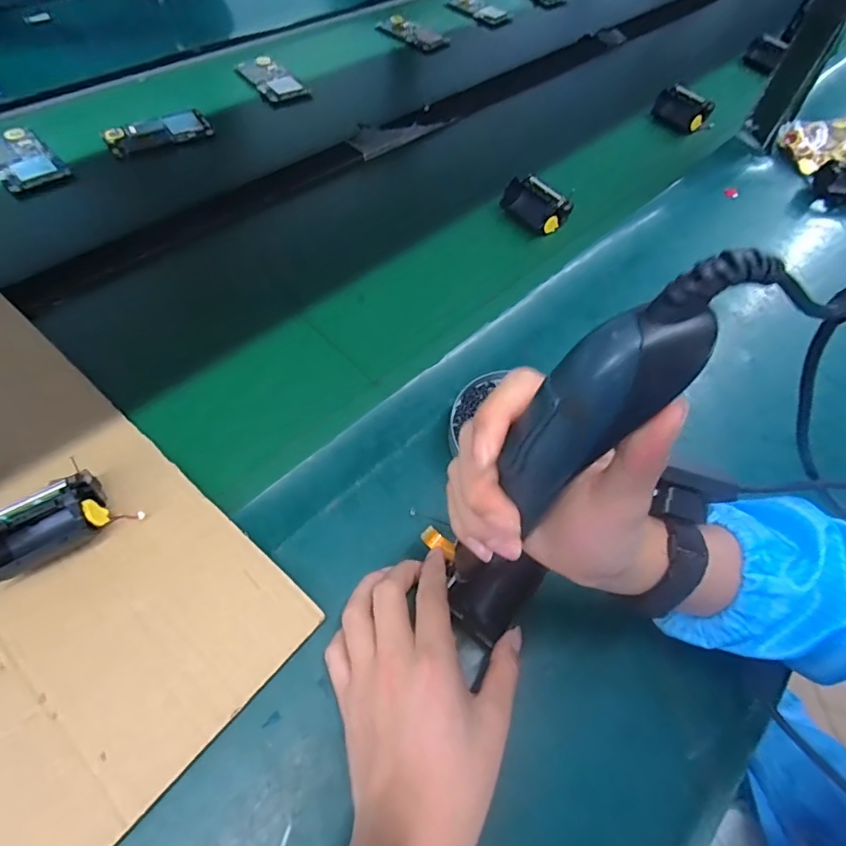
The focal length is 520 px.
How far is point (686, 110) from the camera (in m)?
0.768
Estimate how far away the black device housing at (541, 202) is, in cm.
61.4
